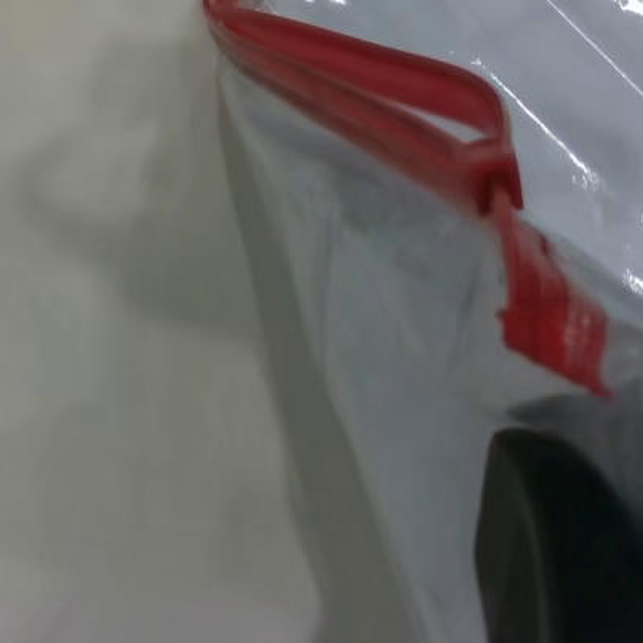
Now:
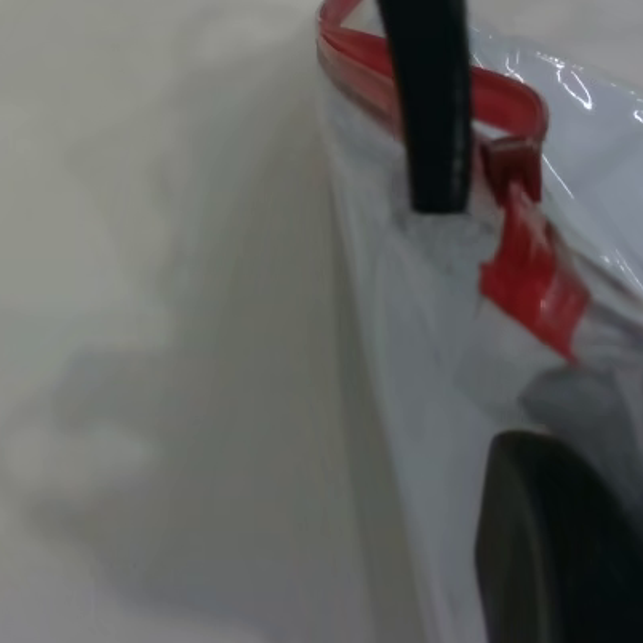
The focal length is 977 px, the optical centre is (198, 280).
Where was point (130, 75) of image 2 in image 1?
out of view
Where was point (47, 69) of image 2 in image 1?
out of view
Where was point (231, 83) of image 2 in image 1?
out of view
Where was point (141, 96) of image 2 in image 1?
out of view
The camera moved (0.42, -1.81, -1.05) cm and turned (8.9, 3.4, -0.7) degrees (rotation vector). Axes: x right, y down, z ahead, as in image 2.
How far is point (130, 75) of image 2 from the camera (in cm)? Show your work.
Same point in image 1: out of view, so can't triangulate
Estimated depth ≈ 38.2 cm
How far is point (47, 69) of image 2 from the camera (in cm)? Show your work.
Same point in image 1: out of view, so can't triangulate
Estimated depth ≈ 38.5 cm
